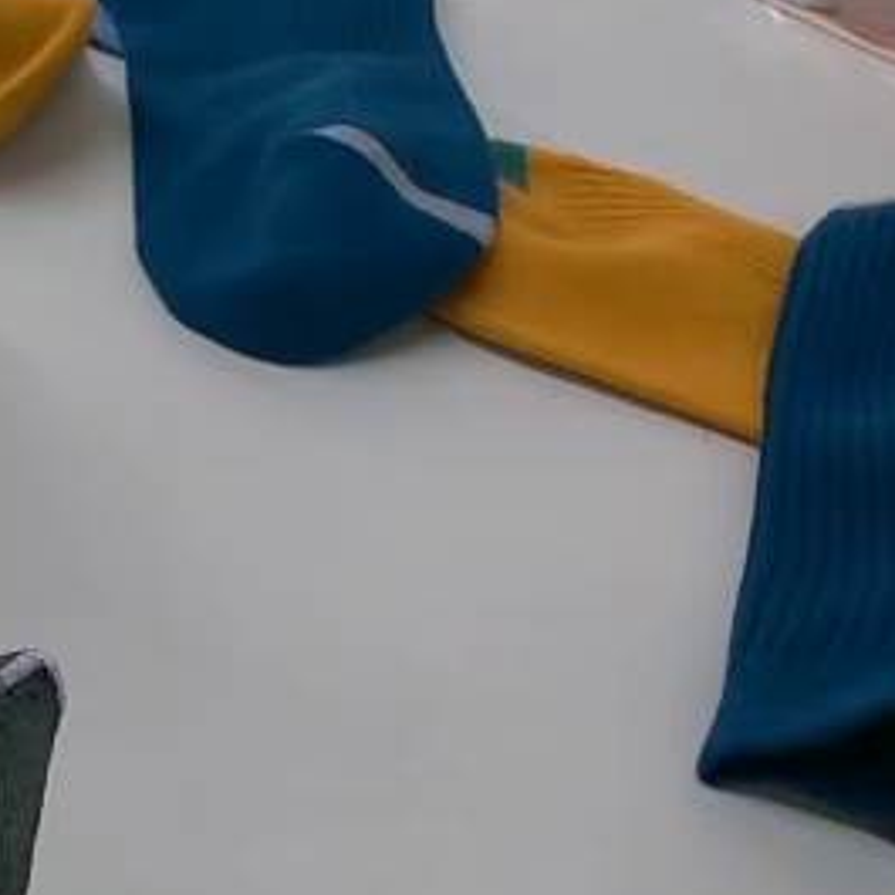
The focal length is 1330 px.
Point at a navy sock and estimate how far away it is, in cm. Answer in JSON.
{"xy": [315, 190], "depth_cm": 23.8}
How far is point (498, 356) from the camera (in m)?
0.249
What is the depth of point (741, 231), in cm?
27.3
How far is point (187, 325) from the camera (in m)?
0.242
